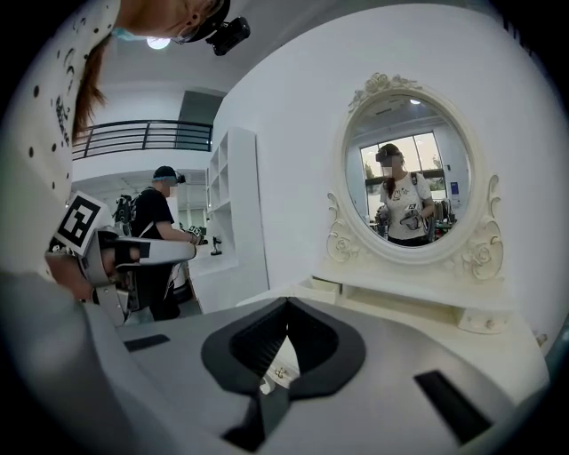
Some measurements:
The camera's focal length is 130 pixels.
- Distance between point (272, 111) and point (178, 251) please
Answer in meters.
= 1.187
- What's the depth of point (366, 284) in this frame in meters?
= 0.392
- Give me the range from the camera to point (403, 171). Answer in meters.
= 0.359
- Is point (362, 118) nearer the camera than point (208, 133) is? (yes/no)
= yes
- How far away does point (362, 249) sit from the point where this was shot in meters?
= 0.479
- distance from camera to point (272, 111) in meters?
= 0.844
